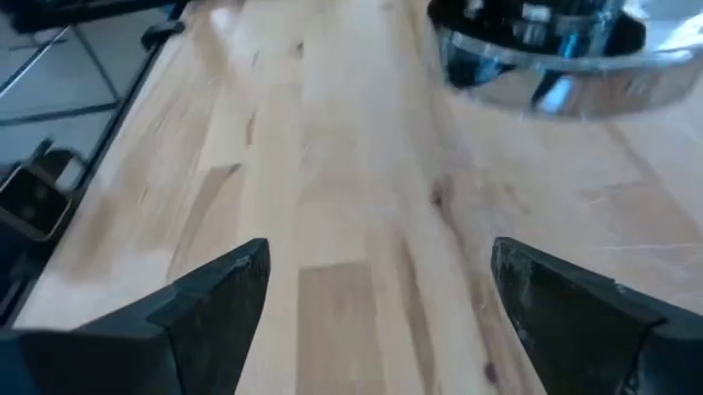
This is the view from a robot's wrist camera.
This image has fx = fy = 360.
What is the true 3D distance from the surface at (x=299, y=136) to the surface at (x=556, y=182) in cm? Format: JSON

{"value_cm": 19.2}

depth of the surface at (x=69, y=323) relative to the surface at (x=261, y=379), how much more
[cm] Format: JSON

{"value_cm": 4.2}

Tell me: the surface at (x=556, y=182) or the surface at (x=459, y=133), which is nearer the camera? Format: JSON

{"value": "surface at (x=556, y=182)"}

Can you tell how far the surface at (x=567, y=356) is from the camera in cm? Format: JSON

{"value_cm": 7.7}

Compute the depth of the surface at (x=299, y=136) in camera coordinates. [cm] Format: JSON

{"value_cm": 29.6}

